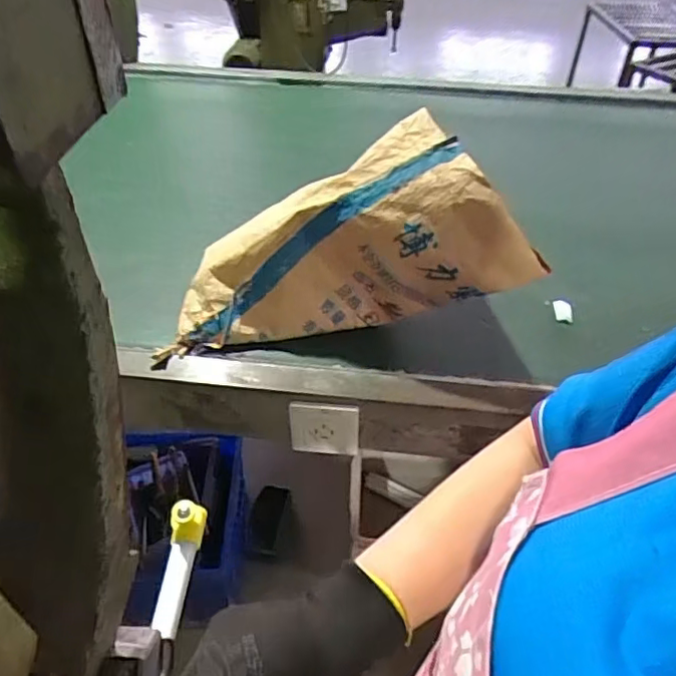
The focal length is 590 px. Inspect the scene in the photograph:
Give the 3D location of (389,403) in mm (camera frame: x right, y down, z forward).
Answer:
(65, 82, 744)

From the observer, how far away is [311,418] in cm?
76.2

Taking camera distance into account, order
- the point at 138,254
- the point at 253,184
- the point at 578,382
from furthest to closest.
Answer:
the point at 253,184 → the point at 138,254 → the point at 578,382

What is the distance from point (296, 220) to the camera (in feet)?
2.601

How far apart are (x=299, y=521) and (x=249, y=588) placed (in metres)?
0.265

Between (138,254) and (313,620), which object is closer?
(313,620)

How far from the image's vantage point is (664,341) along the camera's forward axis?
329 millimetres

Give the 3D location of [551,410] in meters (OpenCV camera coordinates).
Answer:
(0.146, 0.050, 0.406)

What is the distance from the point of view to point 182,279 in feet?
3.177

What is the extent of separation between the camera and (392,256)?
763mm

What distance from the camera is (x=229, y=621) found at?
0.369 m

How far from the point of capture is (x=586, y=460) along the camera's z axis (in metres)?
0.250

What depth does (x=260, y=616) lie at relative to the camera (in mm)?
373

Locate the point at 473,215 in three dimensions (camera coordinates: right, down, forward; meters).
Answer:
(0.161, -0.145, 0.703)

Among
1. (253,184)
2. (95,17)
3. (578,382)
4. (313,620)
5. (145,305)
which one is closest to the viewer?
(95,17)

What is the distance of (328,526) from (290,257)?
1.185 metres

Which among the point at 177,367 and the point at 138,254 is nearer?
the point at 177,367

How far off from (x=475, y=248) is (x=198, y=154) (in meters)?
0.776

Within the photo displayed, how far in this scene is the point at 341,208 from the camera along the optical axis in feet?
2.512

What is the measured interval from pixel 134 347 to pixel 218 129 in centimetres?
76.8

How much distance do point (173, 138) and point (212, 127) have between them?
0.101 meters

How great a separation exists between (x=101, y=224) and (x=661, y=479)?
1.010 meters

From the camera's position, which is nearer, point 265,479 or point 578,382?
point 578,382
